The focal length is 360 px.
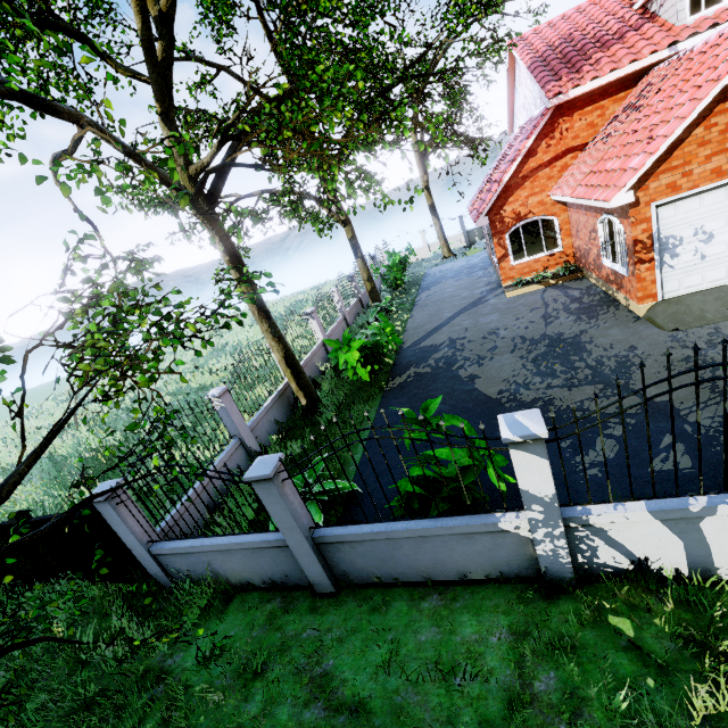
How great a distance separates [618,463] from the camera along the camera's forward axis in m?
6.01

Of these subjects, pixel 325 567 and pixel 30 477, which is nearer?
pixel 325 567

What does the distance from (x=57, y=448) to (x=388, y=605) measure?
18482 millimetres

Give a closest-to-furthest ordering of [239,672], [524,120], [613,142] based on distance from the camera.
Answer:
1. [239,672]
2. [613,142]
3. [524,120]

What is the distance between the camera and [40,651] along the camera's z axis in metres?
6.38

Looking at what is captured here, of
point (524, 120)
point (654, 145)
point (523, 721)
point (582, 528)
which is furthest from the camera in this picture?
point (524, 120)

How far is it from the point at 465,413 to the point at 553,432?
2.10m

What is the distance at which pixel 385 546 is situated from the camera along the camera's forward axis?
5039 millimetres

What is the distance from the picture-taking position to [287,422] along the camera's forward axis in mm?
11055

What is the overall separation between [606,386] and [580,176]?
7.82 meters

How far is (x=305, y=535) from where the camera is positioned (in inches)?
203

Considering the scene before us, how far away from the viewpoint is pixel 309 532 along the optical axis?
5.27 meters

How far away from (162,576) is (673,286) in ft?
44.6

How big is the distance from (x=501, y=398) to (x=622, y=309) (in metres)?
5.27

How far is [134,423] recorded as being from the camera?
434 cm

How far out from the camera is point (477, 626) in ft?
14.3

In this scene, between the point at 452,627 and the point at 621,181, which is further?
the point at 621,181

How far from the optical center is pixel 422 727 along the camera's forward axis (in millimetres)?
3527

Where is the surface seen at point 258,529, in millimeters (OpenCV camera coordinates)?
(-2198, 3458, 7605)

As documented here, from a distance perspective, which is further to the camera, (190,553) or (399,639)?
(190,553)

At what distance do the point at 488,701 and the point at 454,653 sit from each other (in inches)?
21.7

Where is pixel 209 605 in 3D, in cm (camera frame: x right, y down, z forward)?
(-262, 410, 618)

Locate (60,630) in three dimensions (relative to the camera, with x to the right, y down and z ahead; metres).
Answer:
(-5.52, 4.86, 6.63)
